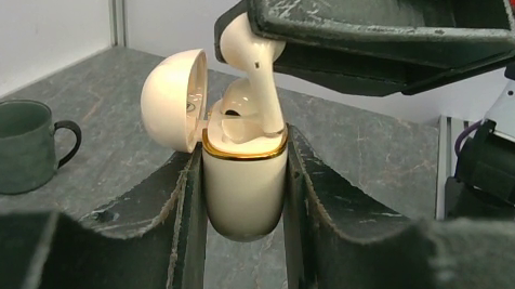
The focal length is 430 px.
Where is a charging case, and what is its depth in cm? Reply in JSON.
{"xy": [242, 168], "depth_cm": 10.2}
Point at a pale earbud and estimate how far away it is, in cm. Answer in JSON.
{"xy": [248, 52], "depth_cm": 10.4}
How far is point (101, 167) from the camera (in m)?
0.579
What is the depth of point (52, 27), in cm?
83.1
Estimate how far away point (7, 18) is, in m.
0.733
